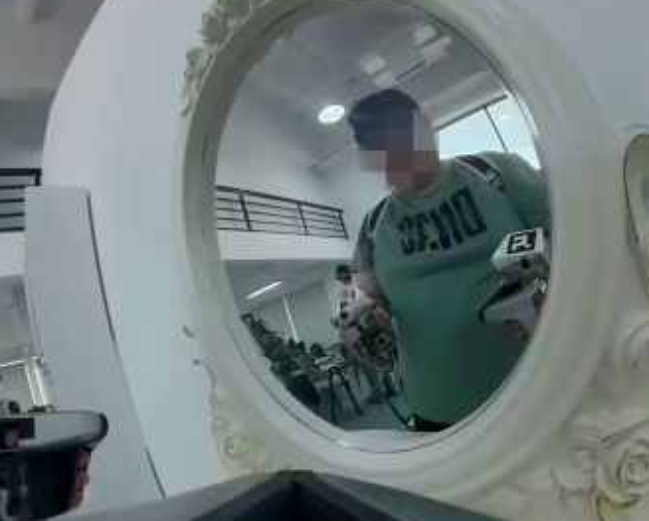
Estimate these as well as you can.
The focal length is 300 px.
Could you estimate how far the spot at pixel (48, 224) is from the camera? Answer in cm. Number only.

82.9

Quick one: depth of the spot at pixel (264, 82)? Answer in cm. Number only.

39.8

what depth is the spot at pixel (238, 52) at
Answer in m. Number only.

0.382

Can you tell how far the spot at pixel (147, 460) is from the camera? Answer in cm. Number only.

79.9

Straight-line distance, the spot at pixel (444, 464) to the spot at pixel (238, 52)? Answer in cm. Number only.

54.8

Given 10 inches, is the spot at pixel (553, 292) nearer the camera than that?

yes

